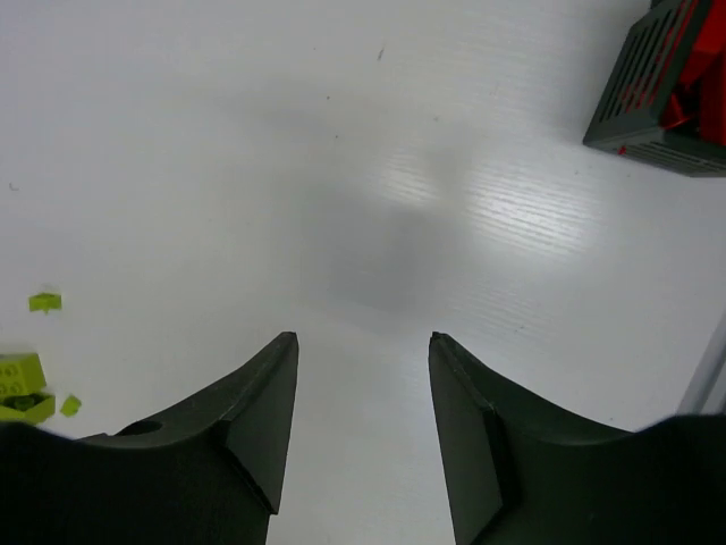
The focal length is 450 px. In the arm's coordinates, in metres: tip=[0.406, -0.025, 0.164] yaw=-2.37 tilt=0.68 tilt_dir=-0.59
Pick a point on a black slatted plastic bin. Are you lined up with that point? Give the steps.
Black slatted plastic bin: at (626, 127)
Where the gripper would land if it went straight down: (406, 260)
Error right in the image ~ 0.116 m
Error up in the image ~ 0.082 m
Image right, in the arm's axes = (cos(yaw), sin(yaw)) = (cos(-2.37), sin(-2.37)) = (-0.717, -0.697)
Image up, in the arm's axes = (-sin(yaw), cos(yaw)) = (0.697, -0.717)
Move = error right * image right + error up * image up = 0.116 * (-0.717, -0.697) + 0.082 * (0.697, -0.717) = (-0.026, -0.140) m
Goal = tip + move = (0.406, -0.025) + (-0.026, -0.140) = (0.380, -0.165) m
Length of the move = sqrt((-0.026)**2 + (-0.140)**2) = 0.142 m
Lined up (within 0.02 m)? 0.142 >= 0.02, so no
